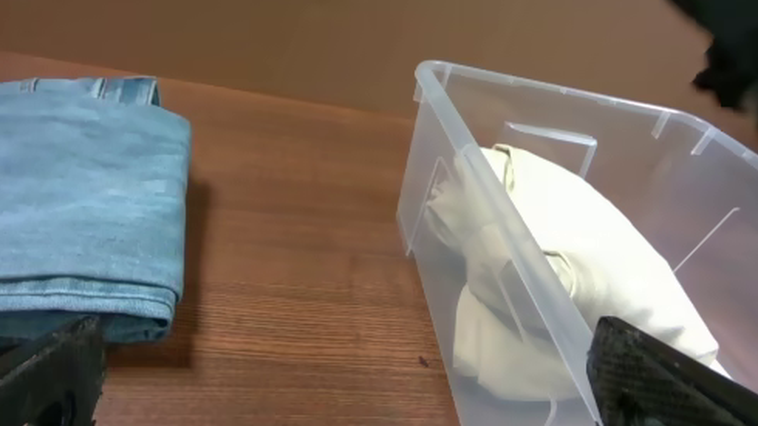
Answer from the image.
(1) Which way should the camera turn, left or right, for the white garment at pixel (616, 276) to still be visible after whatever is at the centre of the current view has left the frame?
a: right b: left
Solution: a
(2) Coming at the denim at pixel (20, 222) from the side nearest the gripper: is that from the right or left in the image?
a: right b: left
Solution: a
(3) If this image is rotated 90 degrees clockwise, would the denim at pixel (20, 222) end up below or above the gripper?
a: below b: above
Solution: b
